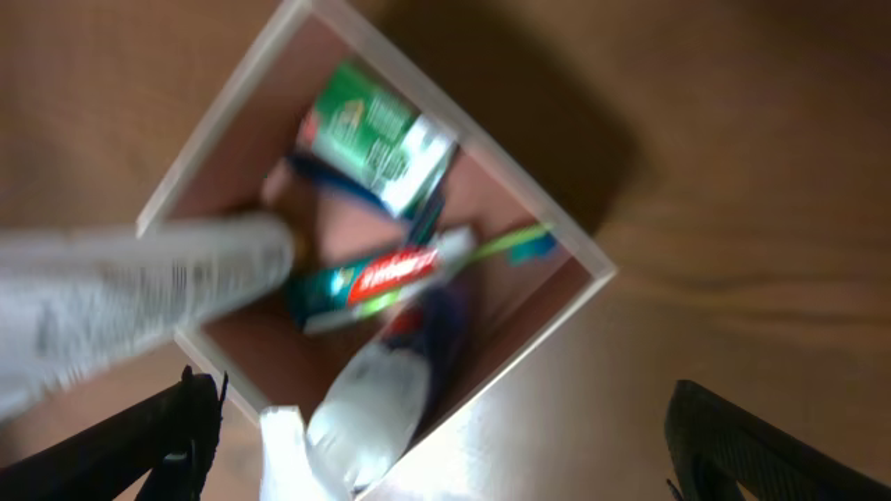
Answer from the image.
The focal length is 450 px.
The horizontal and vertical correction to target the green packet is 3.4 centimeters to the left and 1.4 centimeters up.
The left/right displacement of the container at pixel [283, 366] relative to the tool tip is 10.6 centimeters to the left.
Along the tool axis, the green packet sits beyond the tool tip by 20.1 centimeters.
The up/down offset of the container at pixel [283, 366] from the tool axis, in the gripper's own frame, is 12.5 centimeters down.
